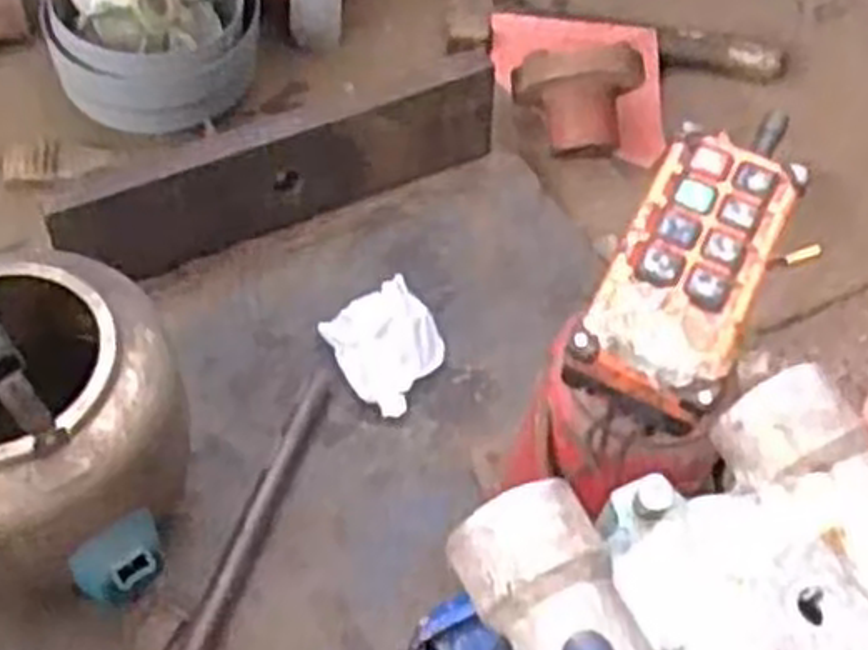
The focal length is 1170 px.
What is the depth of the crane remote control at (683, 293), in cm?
60.8
